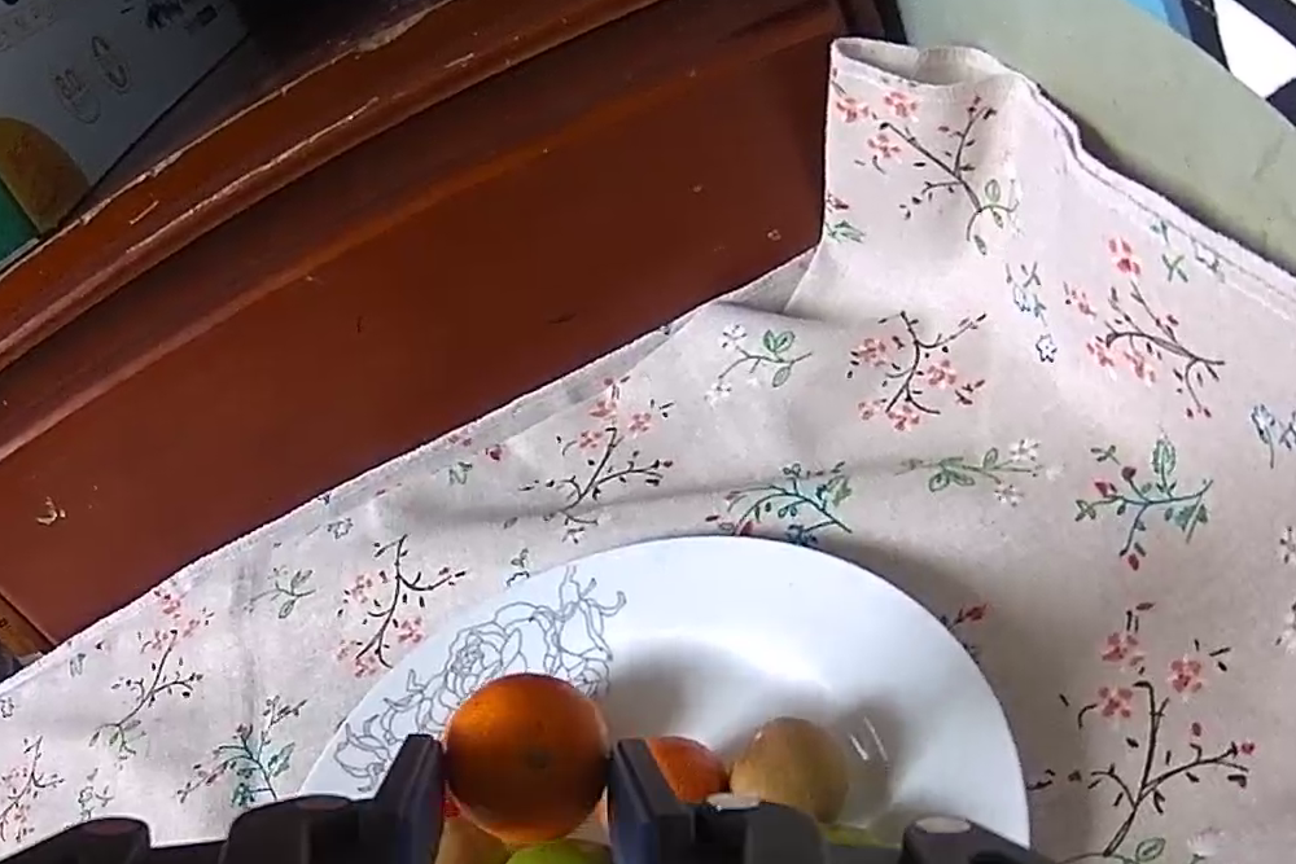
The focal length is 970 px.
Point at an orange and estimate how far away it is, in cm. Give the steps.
Position in the image: (529, 740)
Opposite edges: (515, 675), (541, 841)
Apparent size = sqrt((541 - 515)**2 + (841 - 675)**2) = 168 px
Actual size ~ 2.5 cm
Distance from the camera = focal length * actual size / apparent size = 970 * 2.5 / 168 = 14.4 cm
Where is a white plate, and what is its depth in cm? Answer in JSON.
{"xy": [701, 641], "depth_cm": 26.4}
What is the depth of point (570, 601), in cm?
28.9
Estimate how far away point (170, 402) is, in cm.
35.1
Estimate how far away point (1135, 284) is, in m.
0.198
